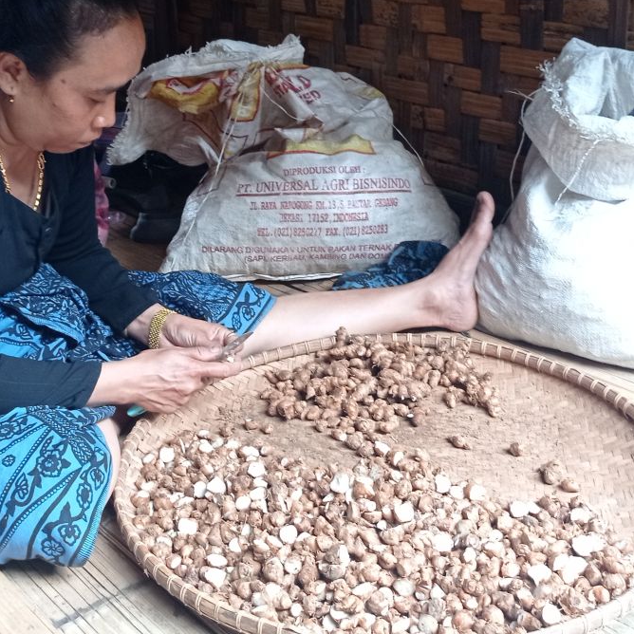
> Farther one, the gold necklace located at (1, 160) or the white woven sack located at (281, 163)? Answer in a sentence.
The white woven sack is the farther one.
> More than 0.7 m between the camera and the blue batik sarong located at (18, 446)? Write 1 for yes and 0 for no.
1
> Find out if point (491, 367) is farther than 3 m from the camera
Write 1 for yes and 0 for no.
0
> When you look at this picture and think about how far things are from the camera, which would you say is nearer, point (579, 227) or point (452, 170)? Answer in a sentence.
Point (579, 227) is closer to the camera.
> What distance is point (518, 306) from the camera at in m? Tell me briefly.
About 2.28 m.
